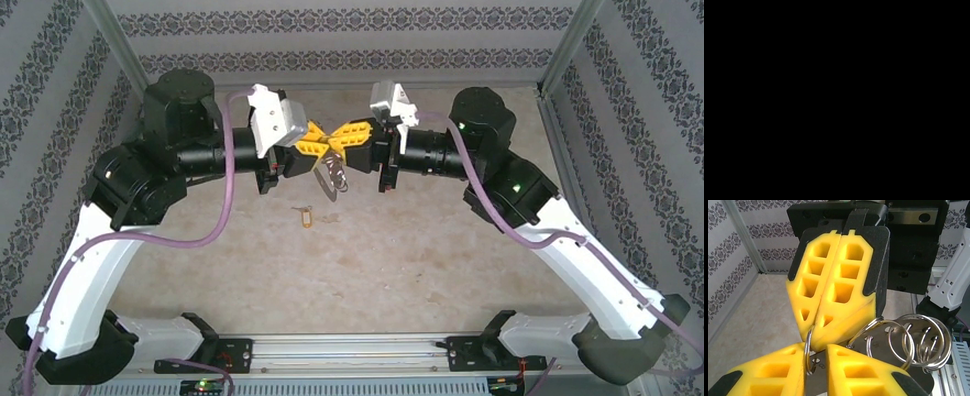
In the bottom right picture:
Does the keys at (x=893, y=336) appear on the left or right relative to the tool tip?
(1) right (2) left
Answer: (1) right
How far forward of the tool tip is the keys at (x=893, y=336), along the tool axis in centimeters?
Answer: 0.6 centimetres.
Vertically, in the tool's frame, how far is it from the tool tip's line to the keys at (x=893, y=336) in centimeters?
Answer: Up 0.5 centimetres.
